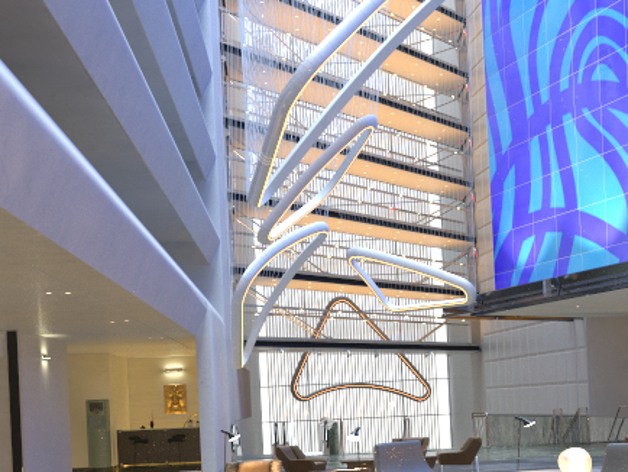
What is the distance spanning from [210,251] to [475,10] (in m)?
27.1

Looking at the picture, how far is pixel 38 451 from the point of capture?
90.4 feet

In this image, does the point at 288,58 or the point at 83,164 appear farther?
the point at 288,58

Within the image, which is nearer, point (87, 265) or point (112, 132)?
point (87, 265)

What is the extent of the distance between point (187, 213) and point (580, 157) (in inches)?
492

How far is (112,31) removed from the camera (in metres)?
17.1

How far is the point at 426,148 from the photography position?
190 ft

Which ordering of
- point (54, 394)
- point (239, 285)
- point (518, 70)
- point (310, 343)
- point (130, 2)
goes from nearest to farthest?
point (130, 2) < point (54, 394) < point (239, 285) < point (518, 70) < point (310, 343)

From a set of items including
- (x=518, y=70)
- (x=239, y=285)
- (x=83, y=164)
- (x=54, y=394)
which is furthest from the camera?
(x=518, y=70)

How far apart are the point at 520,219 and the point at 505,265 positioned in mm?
1743

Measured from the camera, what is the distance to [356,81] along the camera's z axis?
95.1ft

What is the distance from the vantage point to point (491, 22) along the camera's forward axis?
42400mm

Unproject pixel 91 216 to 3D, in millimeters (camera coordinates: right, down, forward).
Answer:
(-2553, -218, 14835)

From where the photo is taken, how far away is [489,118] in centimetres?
4242

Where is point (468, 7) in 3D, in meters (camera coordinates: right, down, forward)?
(7.18, -10.53, 61.76)

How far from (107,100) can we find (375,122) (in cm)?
1312

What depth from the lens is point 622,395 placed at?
45982 millimetres

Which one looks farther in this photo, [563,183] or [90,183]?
[563,183]

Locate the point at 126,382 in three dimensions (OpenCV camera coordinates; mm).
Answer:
(-6289, 4912, 42699)

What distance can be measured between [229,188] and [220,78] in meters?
3.72

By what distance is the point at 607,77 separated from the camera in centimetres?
3557

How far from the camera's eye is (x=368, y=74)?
95.0ft

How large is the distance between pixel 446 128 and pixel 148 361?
22.7 metres
